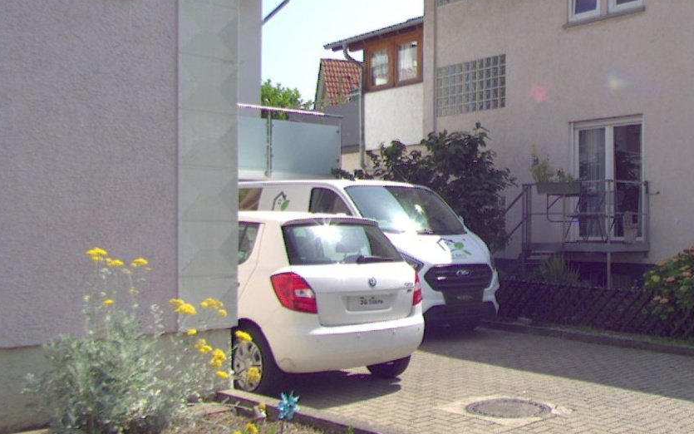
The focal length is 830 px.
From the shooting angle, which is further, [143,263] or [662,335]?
[662,335]

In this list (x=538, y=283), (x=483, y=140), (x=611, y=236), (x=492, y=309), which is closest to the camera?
(x=492, y=309)

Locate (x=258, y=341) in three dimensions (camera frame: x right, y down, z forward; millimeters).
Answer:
(-678, 950, 6746)

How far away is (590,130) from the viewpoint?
1420 cm

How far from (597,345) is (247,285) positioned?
4.49m

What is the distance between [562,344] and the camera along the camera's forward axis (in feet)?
30.9

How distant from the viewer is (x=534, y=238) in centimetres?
1476

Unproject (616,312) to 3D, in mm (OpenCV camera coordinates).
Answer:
(3359, 1153, 9943)

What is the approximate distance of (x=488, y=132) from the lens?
15.8 m

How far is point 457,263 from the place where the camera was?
31.9 ft

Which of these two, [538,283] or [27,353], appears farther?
[538,283]

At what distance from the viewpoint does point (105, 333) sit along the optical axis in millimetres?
4719

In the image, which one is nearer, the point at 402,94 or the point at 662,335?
the point at 662,335

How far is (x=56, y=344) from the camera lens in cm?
450

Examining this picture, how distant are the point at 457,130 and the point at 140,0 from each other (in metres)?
11.9

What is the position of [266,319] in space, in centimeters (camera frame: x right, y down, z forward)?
(-61, 77, 663)

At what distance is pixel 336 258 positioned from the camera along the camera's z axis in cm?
706

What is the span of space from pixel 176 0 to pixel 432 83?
481 inches

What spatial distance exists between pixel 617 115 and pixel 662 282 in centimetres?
466

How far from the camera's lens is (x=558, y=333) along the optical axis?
398 inches

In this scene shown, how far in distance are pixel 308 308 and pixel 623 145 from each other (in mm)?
11654

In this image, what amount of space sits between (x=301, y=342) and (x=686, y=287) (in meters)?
4.83

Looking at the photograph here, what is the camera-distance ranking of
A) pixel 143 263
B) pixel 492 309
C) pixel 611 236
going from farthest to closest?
pixel 611 236 → pixel 492 309 → pixel 143 263
